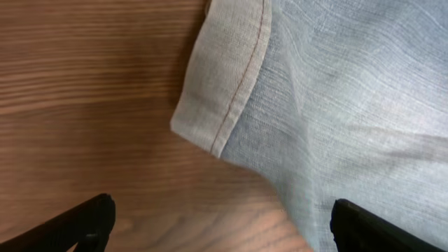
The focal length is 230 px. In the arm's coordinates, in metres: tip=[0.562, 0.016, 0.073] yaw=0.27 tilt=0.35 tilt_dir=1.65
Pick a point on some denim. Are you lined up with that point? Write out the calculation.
Denim: at (339, 134)
Going straight down, the gripper lands at: (216, 160)
Offset right in the image ~ 0.094 m
Offset up in the image ~ 0.021 m
Image right, in the arm's axes = (cos(yaw), sin(yaw)) = (cos(0.27), sin(0.27)) = (0.964, 0.267)
Image up, in the arm's axes = (-sin(yaw), cos(yaw)) = (-0.267, 0.964)
Move = offset right * image right + offset up * image up = 0.094 * (0.964, 0.267) + 0.021 * (-0.267, 0.964) = (0.085, 0.045) m
Goal = tip + move = (0.562, 0.016) + (0.085, 0.045) = (0.647, 0.061) m
Distance to move = sqrt(0.085**2 + 0.045**2) = 0.096 m
Lined up (within 0.02 m)? 0.096 >= 0.02, so no
